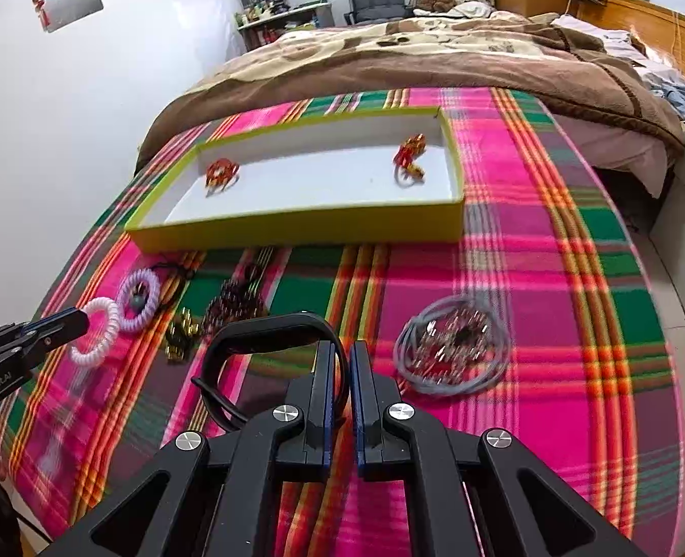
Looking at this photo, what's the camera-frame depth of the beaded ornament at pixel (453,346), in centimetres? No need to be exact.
14 centimetres.
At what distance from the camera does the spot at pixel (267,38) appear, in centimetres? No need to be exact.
208 centimetres.
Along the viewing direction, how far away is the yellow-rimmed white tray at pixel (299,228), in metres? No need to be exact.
0.20 metres.
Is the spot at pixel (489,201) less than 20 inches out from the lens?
Yes.
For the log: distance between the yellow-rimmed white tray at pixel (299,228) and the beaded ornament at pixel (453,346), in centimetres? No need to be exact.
12 centimetres.
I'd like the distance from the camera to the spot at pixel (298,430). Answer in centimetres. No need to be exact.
7 centimetres.
